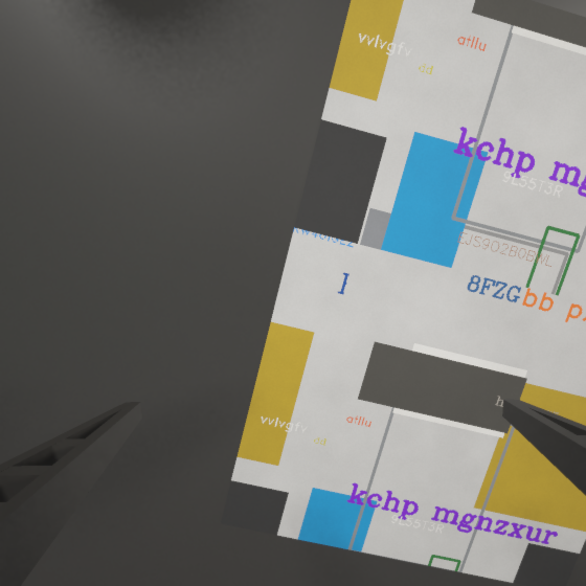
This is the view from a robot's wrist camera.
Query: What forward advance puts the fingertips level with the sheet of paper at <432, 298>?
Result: approx. 3.5 inches
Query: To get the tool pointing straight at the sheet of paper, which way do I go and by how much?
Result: 2.5 inches to the right, 0.7 inches up
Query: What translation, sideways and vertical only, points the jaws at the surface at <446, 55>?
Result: 2.5 inches to the right, 5.2 inches up
